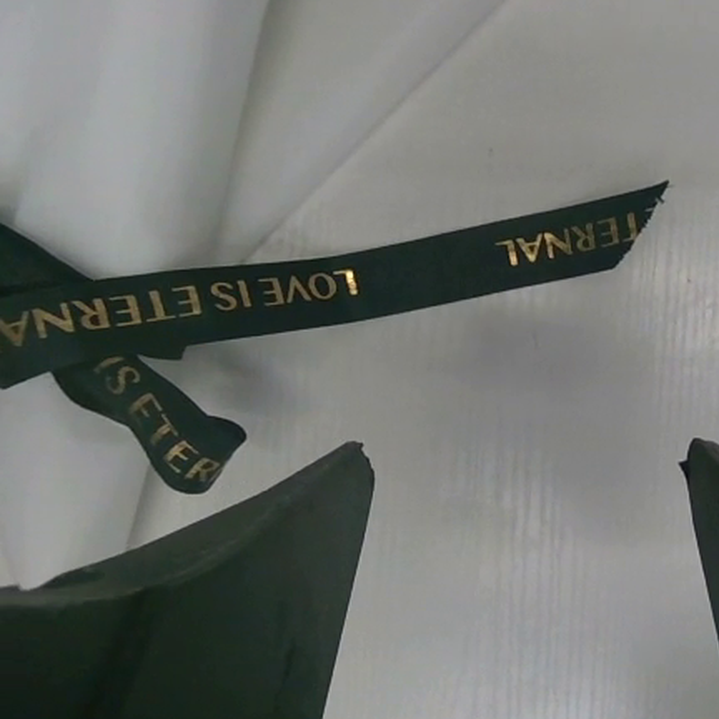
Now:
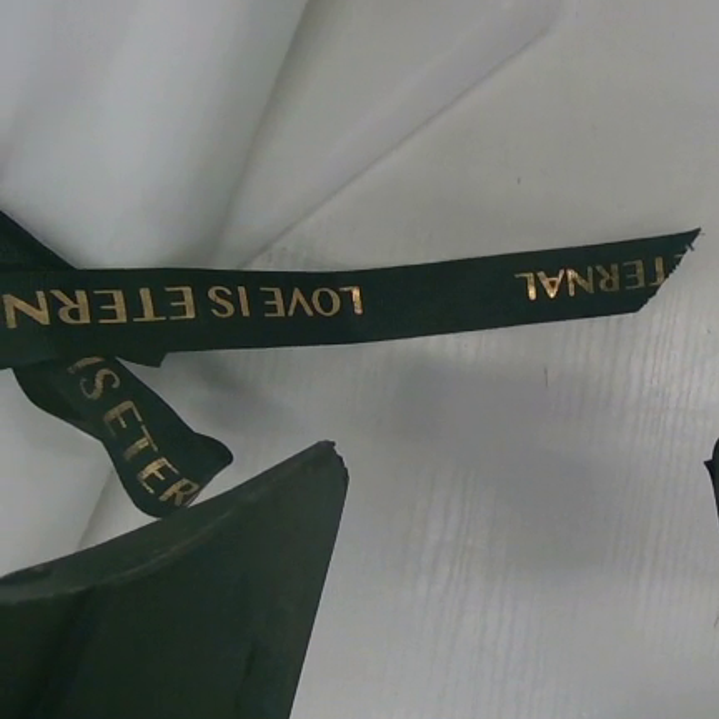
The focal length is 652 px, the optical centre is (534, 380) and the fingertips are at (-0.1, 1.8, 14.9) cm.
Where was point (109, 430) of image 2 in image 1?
[135, 420]
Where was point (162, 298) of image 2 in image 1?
[170, 299]
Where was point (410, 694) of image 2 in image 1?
[437, 638]
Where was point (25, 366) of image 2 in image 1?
[59, 370]
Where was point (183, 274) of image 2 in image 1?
[187, 274]
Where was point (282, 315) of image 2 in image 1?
[281, 303]
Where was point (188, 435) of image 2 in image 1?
[204, 418]
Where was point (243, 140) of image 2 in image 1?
[230, 143]
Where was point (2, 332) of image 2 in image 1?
[35, 341]
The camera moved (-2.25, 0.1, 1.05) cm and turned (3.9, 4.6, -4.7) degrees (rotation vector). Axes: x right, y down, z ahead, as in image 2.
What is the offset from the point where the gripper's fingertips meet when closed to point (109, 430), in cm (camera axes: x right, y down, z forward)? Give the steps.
Same point in image 1: (135, 420)
Lens distortion: small
Without the rotation = (135, 420) rotated by (-3.9, -4.6, 4.7) degrees = (53, 431)
Shift in x = 53 − 109 = -56 px
Pixels from centre = 53 − 534 = -481 px
Depth = (focal length × move right − pixels from centre × move ahead) ÷ shift = (652 × (-2.25) − (-481) × 1.05) ÷ (-56) = (-1467 − (-505.05)) ÷ (-56) = -961.95 ÷ (-56) = 17.2 cm
Right of the camera ≈ -11.4 cm
Down from the camera ≈ 1.3 cm
From the fingertips = (right, down, depth) − fingertips = (-11.4, 1.3, 17.2) − (-0.1, 1.8, 14.9) = (-11.3, -0.5, 2.3) cm
Would the fingertips close on that exact spot? no
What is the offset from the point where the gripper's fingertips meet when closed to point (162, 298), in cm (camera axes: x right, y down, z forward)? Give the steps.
Same point in image 1: (170, 299)
Lens distortion: small
Without the rotation = (170, 299) rotated by (-3.9, -4.6, 4.7) degrees = (108, 308)
Shift in x = 108 − 162 = -54 px
Pixels from centre = 108 − 534 = -426 px
Depth = (focal length × move right − pixels from centre × move ahead) ÷ shift = (652 × (-2.25) − (-426) × 1.05) ÷ (-54) = (-1467 − (-447.3)) ÷ (-54) = -1019.7 ÷ (-54) = 18.9 cm
Right of the camera = (x − centre x) × depth ÷ focal length = (162 − 534) × 18.9 ÷ 652 = -10.8 cm
Down from the camera = (y − centre y) × depth ÷ focal length = (298 − 380) × 18.9 ÷ 652 = -2.4 cm
From the fingertips = (right, down, depth) − fingertips = (-10.8, -2.4, 18.9) − (-0.1, 1.8, 14.9) = (-10.7, -4.2, 4.0) cm
Would the fingertips close on that exact spot? no
